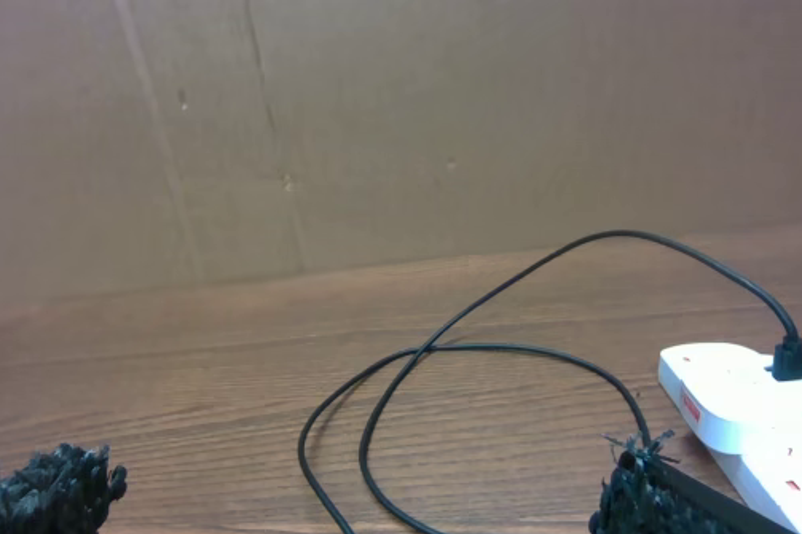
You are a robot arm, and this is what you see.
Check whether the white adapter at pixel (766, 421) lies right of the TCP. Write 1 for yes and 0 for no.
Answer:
1
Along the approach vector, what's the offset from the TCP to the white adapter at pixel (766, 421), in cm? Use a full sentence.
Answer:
The remaining forward travel before the fingers are even with the white adapter at pixel (766, 421) is 13.9 cm.
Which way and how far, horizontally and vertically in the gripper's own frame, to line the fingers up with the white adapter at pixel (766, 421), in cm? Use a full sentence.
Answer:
To line the gripper up with the white adapter at pixel (766, 421) in its own frame, it should move 20.5 cm right and 10.1 cm down.
